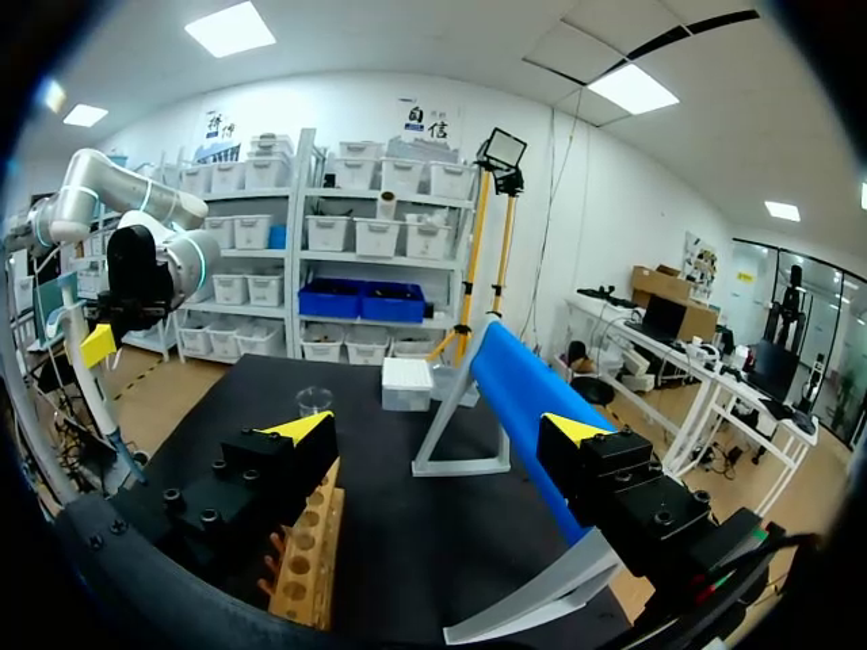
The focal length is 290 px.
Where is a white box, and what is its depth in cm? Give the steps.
Position in the image: (408, 383)
Endpoints: (382, 384), (434, 384)
Apparent span = 434 − 382 = 52 px
Physical span ≈ 10.5 cm
Depth = focal length × physical span ÷ apparent span = 290 × 10.5 ÷ 52 = 58.6 cm
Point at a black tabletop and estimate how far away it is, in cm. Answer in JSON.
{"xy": [381, 530], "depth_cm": 29.6}
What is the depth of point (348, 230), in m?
1.796
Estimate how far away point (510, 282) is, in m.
2.512
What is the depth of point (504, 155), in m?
1.535
